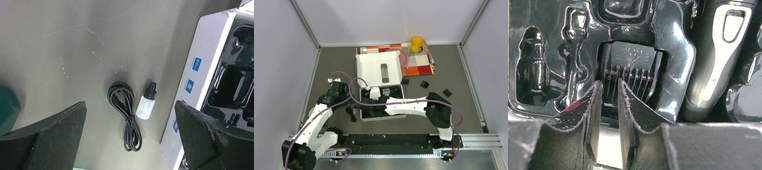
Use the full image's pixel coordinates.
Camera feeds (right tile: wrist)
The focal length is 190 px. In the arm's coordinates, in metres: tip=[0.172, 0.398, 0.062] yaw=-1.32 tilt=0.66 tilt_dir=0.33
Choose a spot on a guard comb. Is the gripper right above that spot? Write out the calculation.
Guard comb: at (632, 69)
Spot straight below the gripper: (610, 84)
Offset right in the picture ≈ 0.018 m
Offset up in the picture ≈ 0.012 m
Picture right, in the arm's axes = (cos(yaw), sin(yaw)) = (cos(-1.32), sin(-1.32)) = (0.248, -0.969)
Picture up, in the arm's axes = (-sin(yaw), cos(yaw)) = (0.969, 0.248)
Move = offset right · picture right + offset up · picture up = 0.018 · (0.248, -0.969) + 0.012 · (0.969, 0.248) = (0.016, -0.014) m
New position = tip + move = (0.172, 0.398) + (0.016, -0.014) = (0.188, 0.384) m
Length of the move = √(0.016² + (-0.014)²) = 0.021 m
Lined up (within 0.02 m)? 0.021 ≥ 0.02, so no
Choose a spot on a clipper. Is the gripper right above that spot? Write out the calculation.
Clipper: at (723, 37)
Spot straight below the gripper: (610, 84)
Offset right in the picture ≈ 0.082 m
Offset up in the picture ≈ 0.038 m
Picture right, in the arm's axes = (cos(yaw), sin(yaw)) = (cos(-1.32), sin(-1.32)) = (0.248, -0.969)
Picture up, in the arm's axes = (-sin(yaw), cos(yaw)) = (0.969, 0.248)
Move = offset right · picture right + offset up · picture up = 0.082 · (0.248, -0.969) + 0.038 · (0.969, 0.248) = (0.057, -0.070) m
New position = tip + move = (0.172, 0.398) + (0.057, -0.070) = (0.229, 0.328) m
Length of the move = √(0.057² + (-0.070)²) = 0.090 m
Lined up (within 0.02 m)? 0.090 ≥ 0.02, so no
